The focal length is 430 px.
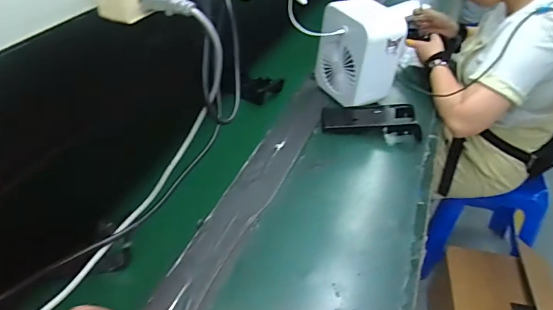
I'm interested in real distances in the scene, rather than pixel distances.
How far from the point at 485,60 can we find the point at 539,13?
0.146 metres

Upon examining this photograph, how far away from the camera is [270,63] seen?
3.511 feet

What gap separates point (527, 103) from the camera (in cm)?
108.8

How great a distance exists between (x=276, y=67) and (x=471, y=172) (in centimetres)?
67.6

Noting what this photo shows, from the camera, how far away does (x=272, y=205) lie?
740 mm

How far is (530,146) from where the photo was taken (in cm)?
117.6

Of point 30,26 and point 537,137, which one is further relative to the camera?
point 537,137

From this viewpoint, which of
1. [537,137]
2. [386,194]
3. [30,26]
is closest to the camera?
[30,26]

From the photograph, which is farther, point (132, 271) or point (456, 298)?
point (456, 298)

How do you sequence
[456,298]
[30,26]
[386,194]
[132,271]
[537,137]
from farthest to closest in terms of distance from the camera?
[456,298] → [537,137] → [386,194] → [132,271] → [30,26]

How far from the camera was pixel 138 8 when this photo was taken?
35.7 centimetres

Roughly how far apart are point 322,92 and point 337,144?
19.3 centimetres

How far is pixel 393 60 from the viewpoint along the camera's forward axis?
3.228 ft

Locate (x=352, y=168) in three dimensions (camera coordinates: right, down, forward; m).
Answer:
(0.157, 0.029, 0.878)

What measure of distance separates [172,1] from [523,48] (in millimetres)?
844

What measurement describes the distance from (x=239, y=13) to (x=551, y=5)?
0.714 metres

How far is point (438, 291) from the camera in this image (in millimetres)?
1351

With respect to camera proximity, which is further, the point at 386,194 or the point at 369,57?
the point at 369,57

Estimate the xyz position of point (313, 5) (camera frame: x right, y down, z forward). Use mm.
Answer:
(132, -540, 1534)

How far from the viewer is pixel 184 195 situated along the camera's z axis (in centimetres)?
94.6

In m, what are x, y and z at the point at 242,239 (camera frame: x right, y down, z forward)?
(-0.053, 0.134, 0.678)

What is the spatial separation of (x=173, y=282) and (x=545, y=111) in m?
1.014

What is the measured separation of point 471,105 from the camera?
99.6cm
